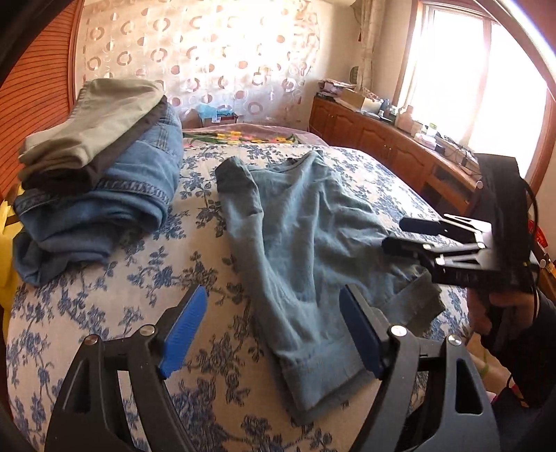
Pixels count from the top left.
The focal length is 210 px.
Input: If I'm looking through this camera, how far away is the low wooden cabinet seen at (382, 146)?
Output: 1.400 metres.
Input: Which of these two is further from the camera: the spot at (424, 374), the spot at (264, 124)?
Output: The spot at (264, 124).
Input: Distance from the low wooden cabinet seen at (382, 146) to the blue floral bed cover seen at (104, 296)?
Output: 1.754 metres.
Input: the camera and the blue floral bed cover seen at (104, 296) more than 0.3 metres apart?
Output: No.
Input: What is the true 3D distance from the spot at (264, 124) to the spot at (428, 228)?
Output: 2.125 metres.
